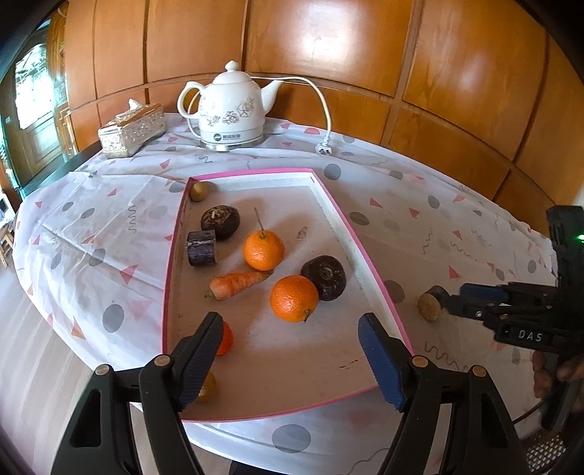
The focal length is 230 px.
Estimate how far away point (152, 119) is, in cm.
43.5
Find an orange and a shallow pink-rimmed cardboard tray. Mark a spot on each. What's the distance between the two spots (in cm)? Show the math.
Orange: at (295, 296), depth ≈ 17.1 cm
Shallow pink-rimmed cardboard tray: at (278, 368), depth ≈ 16.4 cm
Difference across the image ≈ 6.0 cm
Depth difference = 17.1 - 16.4 = 0.7 cm
Total distance = √(difference across the image² + depth difference²) = √(6.0² + 0.7²) = 6.0 cm
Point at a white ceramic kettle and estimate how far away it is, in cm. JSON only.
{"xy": [234, 106], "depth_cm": 36.1}
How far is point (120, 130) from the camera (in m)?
0.36
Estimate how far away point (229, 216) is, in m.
0.24
